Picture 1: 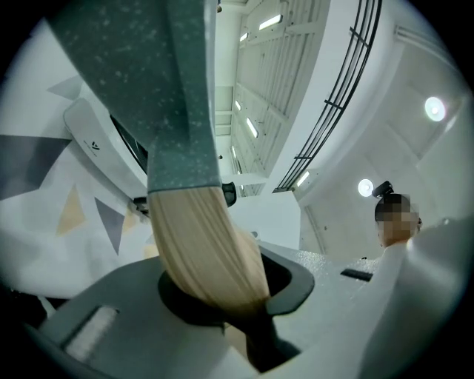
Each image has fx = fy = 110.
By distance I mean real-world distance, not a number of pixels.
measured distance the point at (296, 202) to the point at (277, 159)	2.09 m
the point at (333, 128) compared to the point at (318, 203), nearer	the point at (333, 128)
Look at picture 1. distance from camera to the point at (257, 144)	3.83 m
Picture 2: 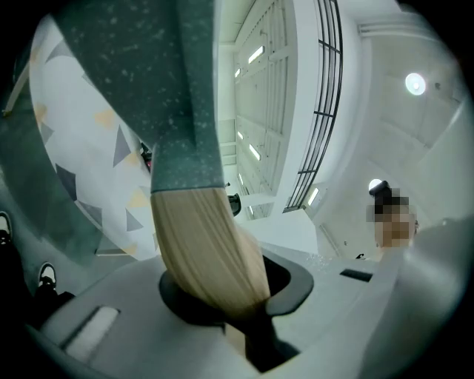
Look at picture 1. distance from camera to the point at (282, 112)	2.19 m
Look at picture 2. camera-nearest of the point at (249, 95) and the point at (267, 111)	the point at (267, 111)
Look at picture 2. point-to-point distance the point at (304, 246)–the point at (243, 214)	3.46 m
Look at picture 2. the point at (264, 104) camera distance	2.91 m
